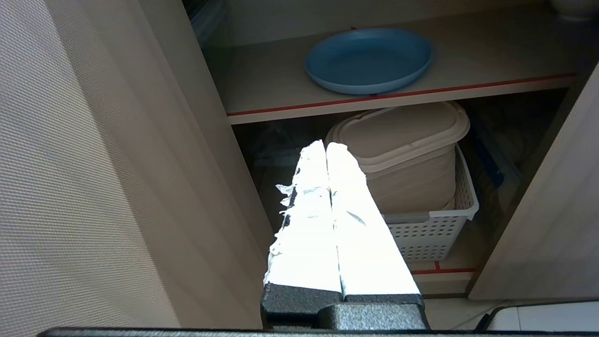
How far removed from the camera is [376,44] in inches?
21.17

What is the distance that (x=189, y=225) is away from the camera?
31.8 centimetres

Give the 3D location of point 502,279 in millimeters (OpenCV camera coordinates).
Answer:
(379, 202, 567)

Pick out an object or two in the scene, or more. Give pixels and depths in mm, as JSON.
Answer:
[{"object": "dish", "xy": [368, 60], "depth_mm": 513}, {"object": "lidded beige bin", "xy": [403, 145], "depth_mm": 492}, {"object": "white perforated basket", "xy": [435, 230], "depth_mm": 577}]

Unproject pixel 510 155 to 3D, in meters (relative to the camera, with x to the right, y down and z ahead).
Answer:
(0.404, -0.033, 0.583)

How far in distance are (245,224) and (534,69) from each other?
479 mm

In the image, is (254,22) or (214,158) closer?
(214,158)

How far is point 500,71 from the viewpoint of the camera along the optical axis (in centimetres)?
43.1

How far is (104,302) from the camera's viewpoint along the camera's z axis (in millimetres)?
213

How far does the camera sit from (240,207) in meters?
0.468

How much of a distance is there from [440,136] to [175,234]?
1.359 feet

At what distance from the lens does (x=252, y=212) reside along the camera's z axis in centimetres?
52.6

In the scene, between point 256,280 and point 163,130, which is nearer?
point 163,130

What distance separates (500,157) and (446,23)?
0.899ft

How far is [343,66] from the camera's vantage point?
513 mm

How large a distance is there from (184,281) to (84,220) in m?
0.136

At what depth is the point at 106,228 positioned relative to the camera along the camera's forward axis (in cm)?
21.6

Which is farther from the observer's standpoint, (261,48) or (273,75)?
(261,48)
